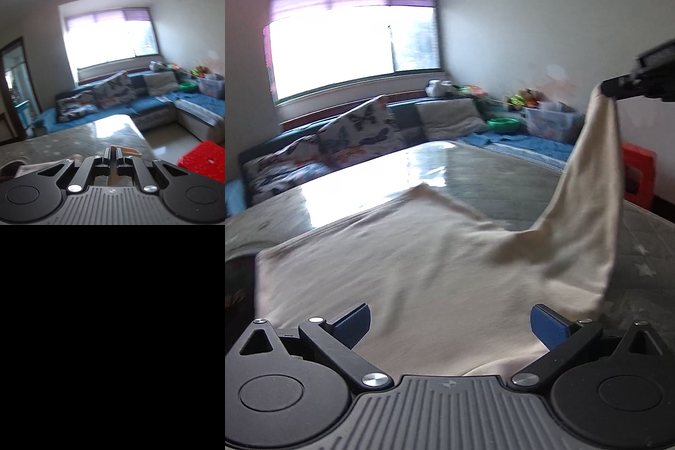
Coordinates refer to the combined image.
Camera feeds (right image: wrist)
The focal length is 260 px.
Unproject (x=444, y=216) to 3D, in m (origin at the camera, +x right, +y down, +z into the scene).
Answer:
(-0.007, -0.010, 0.327)

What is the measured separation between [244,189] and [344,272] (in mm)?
1719

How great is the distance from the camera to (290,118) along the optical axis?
6.796 feet

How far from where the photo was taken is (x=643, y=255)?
0.24 m

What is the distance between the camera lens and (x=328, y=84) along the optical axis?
2.27m

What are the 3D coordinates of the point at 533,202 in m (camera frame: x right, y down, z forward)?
(0.121, -0.033, 0.360)

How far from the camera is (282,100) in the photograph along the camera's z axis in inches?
79.32

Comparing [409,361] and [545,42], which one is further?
[545,42]

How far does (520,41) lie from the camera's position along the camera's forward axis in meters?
1.92

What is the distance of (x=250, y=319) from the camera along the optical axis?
20.3 cm

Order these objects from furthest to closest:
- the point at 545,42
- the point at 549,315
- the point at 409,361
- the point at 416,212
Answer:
the point at 545,42, the point at 416,212, the point at 409,361, the point at 549,315

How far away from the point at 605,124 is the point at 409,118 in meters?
2.15

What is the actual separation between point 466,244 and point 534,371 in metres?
0.21

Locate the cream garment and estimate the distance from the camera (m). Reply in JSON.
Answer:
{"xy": [415, 263], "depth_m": 0.254}

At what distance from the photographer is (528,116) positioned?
1.95m

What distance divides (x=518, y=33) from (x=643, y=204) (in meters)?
1.86

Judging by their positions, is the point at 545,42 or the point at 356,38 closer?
the point at 545,42

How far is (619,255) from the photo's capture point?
245 millimetres
